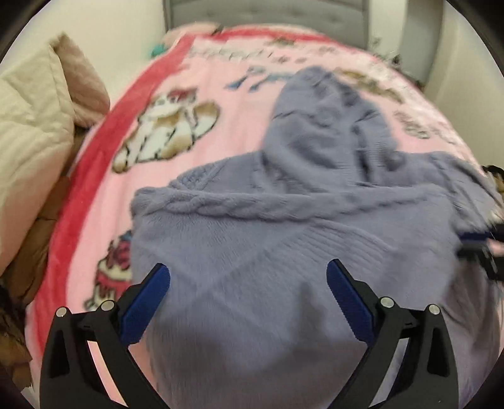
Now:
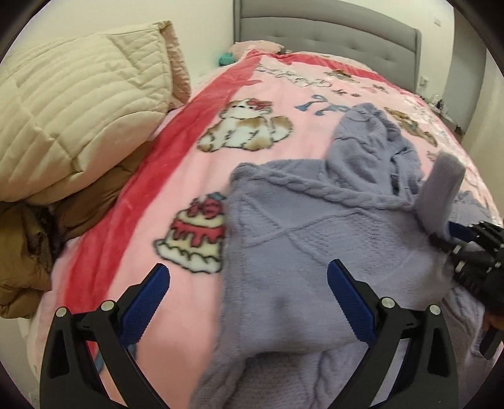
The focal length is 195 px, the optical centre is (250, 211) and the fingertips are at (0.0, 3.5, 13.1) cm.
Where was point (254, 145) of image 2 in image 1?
[170, 150]
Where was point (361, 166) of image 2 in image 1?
[312, 149]
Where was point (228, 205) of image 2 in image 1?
[131, 255]
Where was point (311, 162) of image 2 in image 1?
[241, 159]
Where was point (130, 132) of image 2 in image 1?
[32, 183]
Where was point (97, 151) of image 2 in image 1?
[4, 220]
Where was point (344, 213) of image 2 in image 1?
[295, 233]
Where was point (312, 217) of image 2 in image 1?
[245, 254]
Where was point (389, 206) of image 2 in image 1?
[361, 206]
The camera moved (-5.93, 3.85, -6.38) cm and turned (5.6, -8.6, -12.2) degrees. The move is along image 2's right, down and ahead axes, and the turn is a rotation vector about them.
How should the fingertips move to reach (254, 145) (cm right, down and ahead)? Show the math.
In image 1: (170, 150)
Lens distortion: too large to triangulate
Depth ≈ 32.2 cm
Right of the camera ≈ 0.6 cm
Down from the camera ≈ -11.5 cm
Offset = (right, down, depth) - fingertips = (0.6, -11.5, 32.2) - (0.0, 3.5, 13.1) = (0.6, -15.0, 19.1) cm
If I closed now, would that point be between the fingertips? no
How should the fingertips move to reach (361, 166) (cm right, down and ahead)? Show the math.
In image 1: (312, 149)
Lens distortion: too large to triangulate
Depth ≈ 25.5 cm
Right of the camera ≈ 16.7 cm
Down from the camera ≈ -6.8 cm
Offset = (right, down, depth) - fingertips = (16.7, -6.8, 25.5) - (0.0, 3.5, 13.1) = (16.7, -10.3, 12.4) cm
If I closed now, would that point be between the fingertips? no
